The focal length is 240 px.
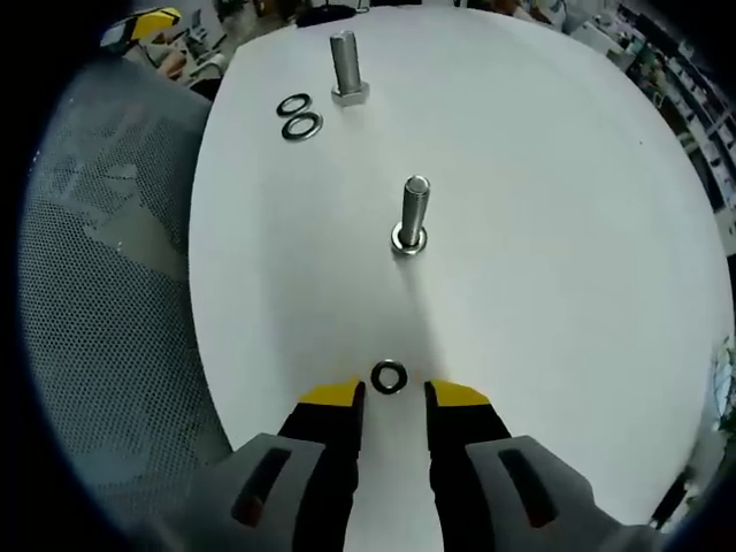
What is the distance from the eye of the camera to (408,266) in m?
0.141

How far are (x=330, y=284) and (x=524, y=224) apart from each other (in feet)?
0.441

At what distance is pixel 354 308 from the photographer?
5.35 inches

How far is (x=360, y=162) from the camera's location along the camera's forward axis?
159 mm

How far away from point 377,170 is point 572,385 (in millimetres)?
205

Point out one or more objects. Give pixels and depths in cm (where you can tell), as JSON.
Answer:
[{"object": "large bolt", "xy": [346, 69], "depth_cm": 14.2}, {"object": "threaded stud", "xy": [412, 215], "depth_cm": 10.1}, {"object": "mesh chair", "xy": [110, 276]}, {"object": "washer", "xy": [389, 375], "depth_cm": 12.7}, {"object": "table", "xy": [552, 207], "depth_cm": 14.9}]

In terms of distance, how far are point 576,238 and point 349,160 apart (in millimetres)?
182

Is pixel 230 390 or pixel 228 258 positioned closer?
pixel 230 390

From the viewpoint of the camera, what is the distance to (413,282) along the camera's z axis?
13.9 centimetres

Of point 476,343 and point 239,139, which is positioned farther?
point 239,139

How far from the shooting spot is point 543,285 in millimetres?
136

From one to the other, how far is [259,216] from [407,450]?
17.9 cm

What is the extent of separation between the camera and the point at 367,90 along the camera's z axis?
0.558 feet

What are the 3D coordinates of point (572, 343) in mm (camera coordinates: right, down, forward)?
(129, 46, 126)

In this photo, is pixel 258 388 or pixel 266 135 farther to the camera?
pixel 266 135

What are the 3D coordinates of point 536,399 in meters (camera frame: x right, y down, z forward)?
(0.097, 0.080, 0.119)

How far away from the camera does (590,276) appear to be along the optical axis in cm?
13.6

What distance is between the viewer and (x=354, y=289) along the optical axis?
0.454 feet
